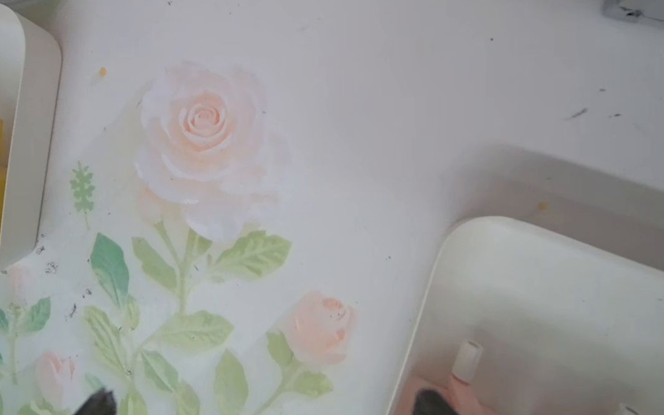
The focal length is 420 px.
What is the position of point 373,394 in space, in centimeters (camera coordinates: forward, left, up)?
(29.1, -2.4, -11.1)

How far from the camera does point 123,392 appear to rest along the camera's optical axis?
31.5 cm

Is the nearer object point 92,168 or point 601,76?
point 601,76

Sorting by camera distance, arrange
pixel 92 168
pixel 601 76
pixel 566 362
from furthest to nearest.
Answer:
pixel 92 168
pixel 566 362
pixel 601 76

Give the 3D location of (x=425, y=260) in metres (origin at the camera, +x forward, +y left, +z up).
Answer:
(0.274, -0.054, -0.029)

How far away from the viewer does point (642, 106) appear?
25.0 cm

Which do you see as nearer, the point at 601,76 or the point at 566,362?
the point at 601,76

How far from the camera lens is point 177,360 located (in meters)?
0.305

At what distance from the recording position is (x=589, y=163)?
0.257m

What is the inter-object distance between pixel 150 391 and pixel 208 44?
0.797 feet

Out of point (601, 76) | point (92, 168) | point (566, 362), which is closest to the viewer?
point (601, 76)

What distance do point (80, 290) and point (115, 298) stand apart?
32mm

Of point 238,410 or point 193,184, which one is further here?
point 238,410

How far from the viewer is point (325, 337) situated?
0.289m

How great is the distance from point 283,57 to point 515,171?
15.2 centimetres

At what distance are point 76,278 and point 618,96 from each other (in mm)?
372

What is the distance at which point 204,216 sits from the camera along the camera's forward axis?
0.287 meters

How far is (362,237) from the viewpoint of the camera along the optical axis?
277 mm

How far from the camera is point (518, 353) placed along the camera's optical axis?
0.273 meters

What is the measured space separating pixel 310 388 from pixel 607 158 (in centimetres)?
21.8

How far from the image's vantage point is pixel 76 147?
0.291 m

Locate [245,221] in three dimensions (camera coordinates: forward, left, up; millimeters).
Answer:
(284, 61, -9)

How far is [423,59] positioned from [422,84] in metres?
0.014
